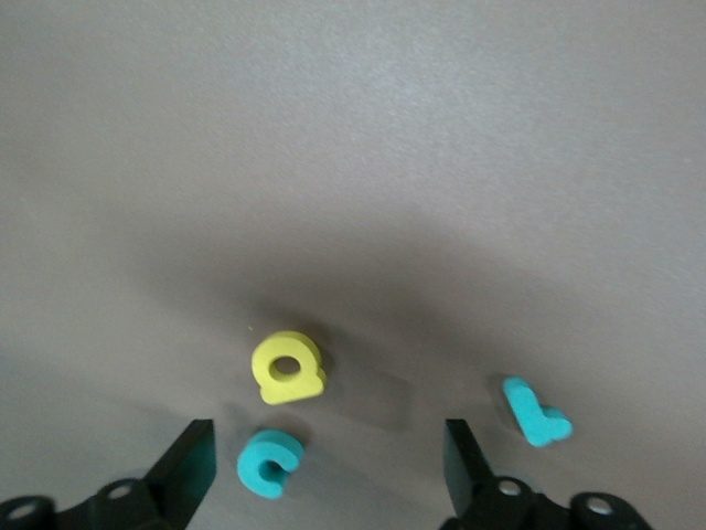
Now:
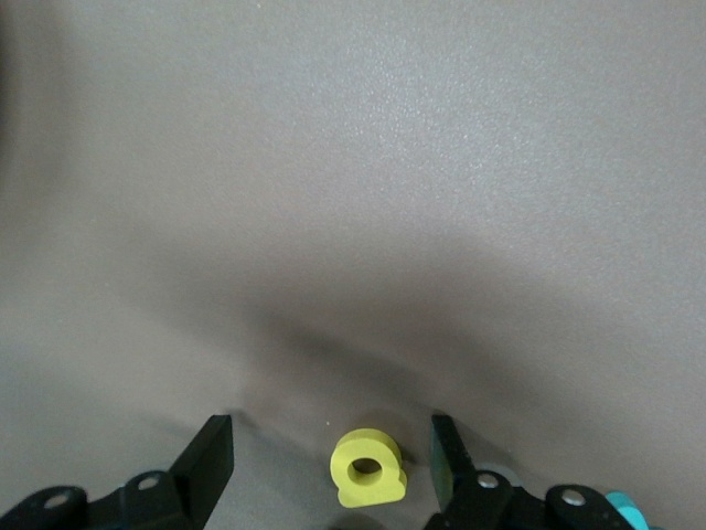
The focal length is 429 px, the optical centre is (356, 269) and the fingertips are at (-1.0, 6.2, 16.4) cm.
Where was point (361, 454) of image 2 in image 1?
[280, 352]
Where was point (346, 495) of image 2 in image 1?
[268, 391]
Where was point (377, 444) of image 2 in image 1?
[295, 342]
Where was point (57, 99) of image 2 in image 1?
out of view
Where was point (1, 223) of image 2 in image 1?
out of view
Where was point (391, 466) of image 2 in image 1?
[308, 362]
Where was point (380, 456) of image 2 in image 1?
[298, 353]
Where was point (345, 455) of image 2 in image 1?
[266, 355]
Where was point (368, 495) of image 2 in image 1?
[289, 391]
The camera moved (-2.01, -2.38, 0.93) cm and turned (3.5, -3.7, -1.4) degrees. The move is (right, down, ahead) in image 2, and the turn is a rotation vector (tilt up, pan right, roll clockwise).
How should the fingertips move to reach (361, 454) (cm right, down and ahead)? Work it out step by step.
In image 1: (280, 352)
Lens distortion: small
Without the rotation = (280, 352) rotated by (-3.5, 3.7, 1.4) degrees = (305, 377)
Disparity in y = 377 − 454 = -77 px
Pixels from centre = 377 − 269 = 108 px
Depth = (focal length × move down − pixels from centre × move ahead) / disparity = (429 × (-2.38) − 108 × 0.93) / (-77) = (-1021.02 − 100.44) / (-77) = -1121.46 / (-77) = 14.6 cm
Right of the camera = (x − centre x) × depth / focal length = (361 − 356) × 14.6 / 429 = 0.2 cm
Down from the camera = (y − centre y) × depth / focal length = (454 − 269) × 14.6 / 429 = 6.3 cm
Offset = (right, down, depth) − fingertips = (0.2, 6.3, 14.6) − (-1.0, 6.2, 16.4) = (1.2, 0.1, -1.8) cm
Would closing now pinch that exact spot? yes
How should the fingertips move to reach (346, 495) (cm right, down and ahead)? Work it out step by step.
In image 1: (268, 391)
Lens distortion: small
Without the rotation = (268, 391) rotated by (-3.5, 3.7, 1.4) degrees = (292, 416)
Disparity in y = 416 − 495 = -79 px
Pixels from centre = 416 − 269 = 147 px
Depth = (focal length × move down − pixels from centre × move ahead) / disparity = (429 × (-2.38) − 147 × 0.93) / (-79) = (-1021.02 − 136.71) / (-79) = -1157.73 / (-79) = 14.7 cm
Right of the camera = (x − centre x) × depth / focal length = (346 − 356) × 14.7 / 429 = -0.3 cm
Down from the camera = (y − centre y) × depth / focal length = (495 − 269) × 14.7 / 429 = 7.7 cm
Offset = (right, down, depth) − fingertips = (-0.3, 7.7, 14.7) − (-1.0, 6.2, 16.4) = (0.7, 1.5, -1.7) cm
Would closing now pinch that exact spot? maybe
